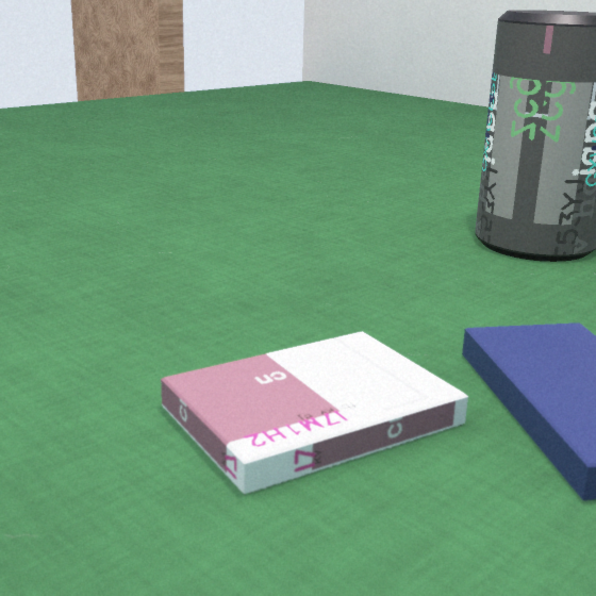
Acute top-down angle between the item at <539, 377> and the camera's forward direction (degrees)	10
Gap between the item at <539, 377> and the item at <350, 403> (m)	0.018
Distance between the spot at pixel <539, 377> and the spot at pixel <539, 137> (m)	0.173
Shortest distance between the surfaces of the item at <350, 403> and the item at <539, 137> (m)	0.153
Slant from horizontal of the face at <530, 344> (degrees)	0
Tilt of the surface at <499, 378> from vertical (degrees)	1
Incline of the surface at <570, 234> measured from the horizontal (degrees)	90
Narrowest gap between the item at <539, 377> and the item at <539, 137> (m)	0.109
